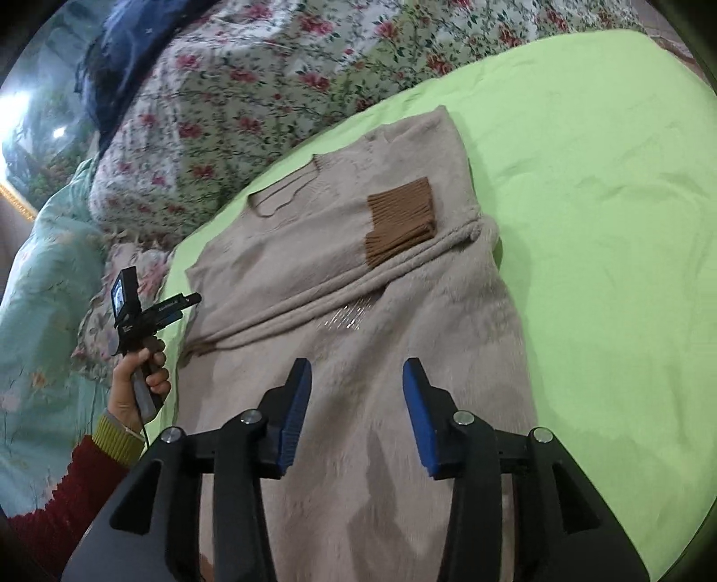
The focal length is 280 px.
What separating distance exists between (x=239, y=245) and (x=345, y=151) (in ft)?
0.737

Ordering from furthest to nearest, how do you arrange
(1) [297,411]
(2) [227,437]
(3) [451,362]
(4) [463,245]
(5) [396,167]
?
(5) [396,167]
(4) [463,245]
(3) [451,362]
(1) [297,411]
(2) [227,437]

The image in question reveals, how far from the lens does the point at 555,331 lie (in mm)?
137

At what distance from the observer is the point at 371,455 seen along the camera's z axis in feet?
0.572

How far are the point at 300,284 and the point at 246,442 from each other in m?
0.231

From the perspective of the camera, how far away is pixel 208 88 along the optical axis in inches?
13.00

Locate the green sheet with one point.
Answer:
[605,188]

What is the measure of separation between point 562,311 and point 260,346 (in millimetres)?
294

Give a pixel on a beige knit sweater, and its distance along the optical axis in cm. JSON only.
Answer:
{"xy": [341, 251], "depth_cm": 27.0}

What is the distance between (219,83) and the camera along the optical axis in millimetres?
327

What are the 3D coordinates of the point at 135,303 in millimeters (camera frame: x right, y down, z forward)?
(-360, 14, 343)

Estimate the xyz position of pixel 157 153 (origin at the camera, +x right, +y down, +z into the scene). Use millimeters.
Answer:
(-425, -302, 416)

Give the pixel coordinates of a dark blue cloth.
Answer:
[130,58]

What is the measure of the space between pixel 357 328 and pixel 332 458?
11.3 cm

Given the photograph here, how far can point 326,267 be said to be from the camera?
0.272 meters

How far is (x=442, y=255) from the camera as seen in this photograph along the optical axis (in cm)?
21.0

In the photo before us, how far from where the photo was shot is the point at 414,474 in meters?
0.145

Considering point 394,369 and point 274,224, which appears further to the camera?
point 274,224

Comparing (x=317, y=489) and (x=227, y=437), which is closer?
(x=227, y=437)

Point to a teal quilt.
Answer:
[41, 287]

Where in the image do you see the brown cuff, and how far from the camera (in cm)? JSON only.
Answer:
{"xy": [401, 220], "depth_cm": 24.4}

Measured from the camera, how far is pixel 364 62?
32.7cm
